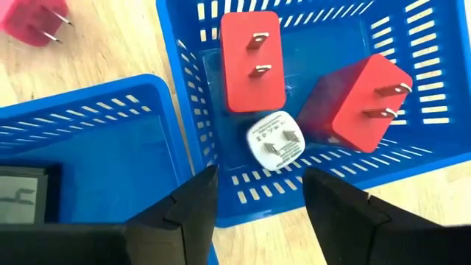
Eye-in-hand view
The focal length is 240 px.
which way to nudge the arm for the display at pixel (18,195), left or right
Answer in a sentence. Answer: Compared with the jaws, the display at pixel (18,195) is off to the left.
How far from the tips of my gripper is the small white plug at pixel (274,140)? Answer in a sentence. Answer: The straight-line distance between the gripper tips and the small white plug at pixel (274,140) is 2.4 centimeters.
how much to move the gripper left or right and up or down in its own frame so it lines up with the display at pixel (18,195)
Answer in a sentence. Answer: Aligning the claw with the display at pixel (18,195) in gripper coordinates takes 14.3 centimeters left and 2.9 centimeters down.
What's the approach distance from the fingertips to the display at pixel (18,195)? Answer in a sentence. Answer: The axial distance from the jaws to the display at pixel (18,195) is 2.4 centimeters.
